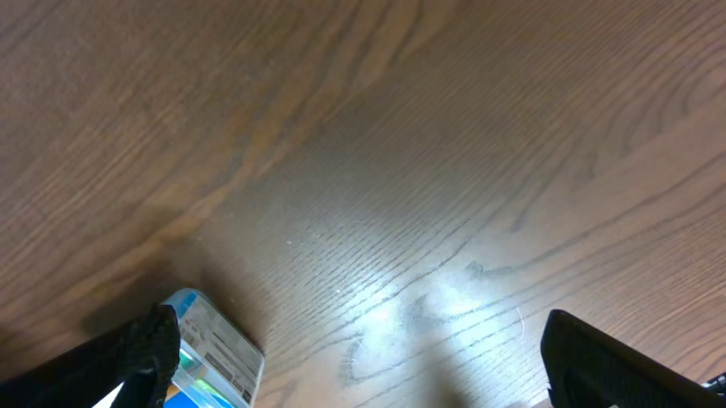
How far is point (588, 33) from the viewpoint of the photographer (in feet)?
0.92

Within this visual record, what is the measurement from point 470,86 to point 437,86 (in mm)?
26

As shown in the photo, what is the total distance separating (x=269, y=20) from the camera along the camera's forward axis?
0.910 ft

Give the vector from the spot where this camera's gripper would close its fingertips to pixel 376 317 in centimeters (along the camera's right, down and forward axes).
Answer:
(1.6, 7.6, 25.9)

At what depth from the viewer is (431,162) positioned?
0.31 metres

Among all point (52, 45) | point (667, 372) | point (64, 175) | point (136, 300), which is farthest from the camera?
point (136, 300)

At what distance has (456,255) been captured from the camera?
33.4 centimetres

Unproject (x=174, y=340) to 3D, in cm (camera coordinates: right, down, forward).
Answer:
(-4.8, 3.6, 9.5)

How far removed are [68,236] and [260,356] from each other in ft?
0.68

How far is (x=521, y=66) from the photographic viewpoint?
0.29 m

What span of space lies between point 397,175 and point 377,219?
1.70 inches

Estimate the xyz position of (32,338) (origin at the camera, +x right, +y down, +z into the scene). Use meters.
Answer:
(-0.322, 0.134, 0.360)

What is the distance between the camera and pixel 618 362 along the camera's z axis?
0.225 feet

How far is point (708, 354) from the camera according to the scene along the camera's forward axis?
0.36 m

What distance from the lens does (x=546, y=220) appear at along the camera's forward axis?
324 mm

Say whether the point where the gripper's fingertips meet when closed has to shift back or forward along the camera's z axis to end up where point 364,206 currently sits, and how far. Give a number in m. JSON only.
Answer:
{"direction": "forward", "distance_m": 0.226}

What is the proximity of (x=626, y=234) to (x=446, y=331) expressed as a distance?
186 millimetres

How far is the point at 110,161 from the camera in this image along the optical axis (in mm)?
309

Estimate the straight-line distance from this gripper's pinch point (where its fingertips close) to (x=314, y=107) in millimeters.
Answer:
233

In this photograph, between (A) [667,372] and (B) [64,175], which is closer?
(A) [667,372]

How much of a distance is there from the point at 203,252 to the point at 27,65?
20.0 cm

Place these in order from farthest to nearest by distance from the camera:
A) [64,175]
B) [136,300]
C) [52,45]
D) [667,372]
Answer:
[136,300] → [64,175] → [52,45] → [667,372]

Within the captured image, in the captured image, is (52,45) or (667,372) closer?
(667,372)

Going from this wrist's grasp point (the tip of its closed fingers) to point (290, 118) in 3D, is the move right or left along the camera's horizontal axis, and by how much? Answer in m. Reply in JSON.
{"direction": "left", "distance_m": 0.055}

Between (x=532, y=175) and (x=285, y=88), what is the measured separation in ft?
0.71

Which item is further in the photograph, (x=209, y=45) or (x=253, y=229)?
(x=253, y=229)

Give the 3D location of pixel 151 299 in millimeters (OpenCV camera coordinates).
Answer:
(-198, 93, 347)
